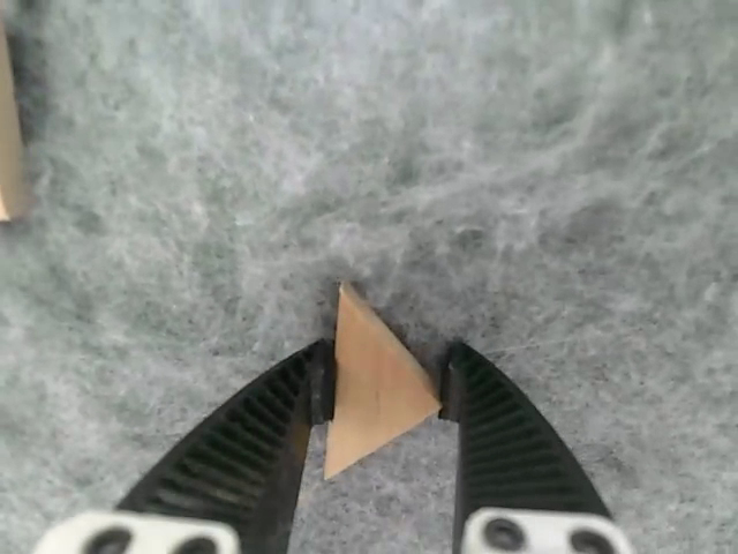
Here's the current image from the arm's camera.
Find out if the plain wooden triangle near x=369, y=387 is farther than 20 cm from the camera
no
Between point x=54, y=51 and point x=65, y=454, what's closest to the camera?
point x=54, y=51
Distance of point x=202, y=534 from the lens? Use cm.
7.2 cm
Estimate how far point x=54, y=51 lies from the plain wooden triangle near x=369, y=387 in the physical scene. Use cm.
8.9 cm
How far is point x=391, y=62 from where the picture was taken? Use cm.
9.6 cm
